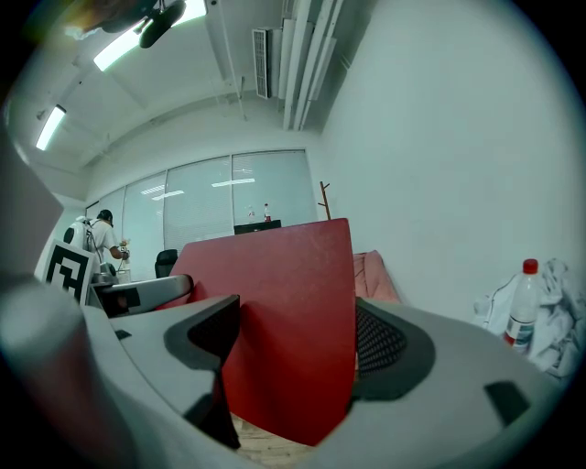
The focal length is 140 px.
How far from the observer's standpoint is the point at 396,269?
2.756 feet

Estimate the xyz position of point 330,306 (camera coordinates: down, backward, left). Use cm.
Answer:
(4.5, -7.5, -2.1)

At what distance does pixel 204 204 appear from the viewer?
161.6 centimetres

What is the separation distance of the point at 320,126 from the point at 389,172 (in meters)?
1.625

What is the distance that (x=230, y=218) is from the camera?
64.72 inches

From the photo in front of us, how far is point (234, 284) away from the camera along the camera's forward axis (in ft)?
0.336

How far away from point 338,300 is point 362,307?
1.4 centimetres

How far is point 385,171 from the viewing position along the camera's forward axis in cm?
86.4

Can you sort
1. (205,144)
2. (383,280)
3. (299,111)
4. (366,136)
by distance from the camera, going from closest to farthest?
1. (383,280)
2. (366,136)
3. (299,111)
4. (205,144)

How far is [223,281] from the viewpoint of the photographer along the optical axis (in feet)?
0.348

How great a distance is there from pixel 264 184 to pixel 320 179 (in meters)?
0.773

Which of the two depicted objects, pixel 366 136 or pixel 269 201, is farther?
pixel 269 201

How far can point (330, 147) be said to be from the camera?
167.3cm

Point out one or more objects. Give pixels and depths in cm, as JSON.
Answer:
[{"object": "book", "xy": [283, 321], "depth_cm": 7.7}]

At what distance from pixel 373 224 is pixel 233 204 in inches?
62.49

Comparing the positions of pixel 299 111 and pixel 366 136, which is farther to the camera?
pixel 299 111

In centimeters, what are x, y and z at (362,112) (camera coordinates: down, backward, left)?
(-104.8, -91.8, -60.0)

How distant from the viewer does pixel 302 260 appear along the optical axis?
0.319 ft
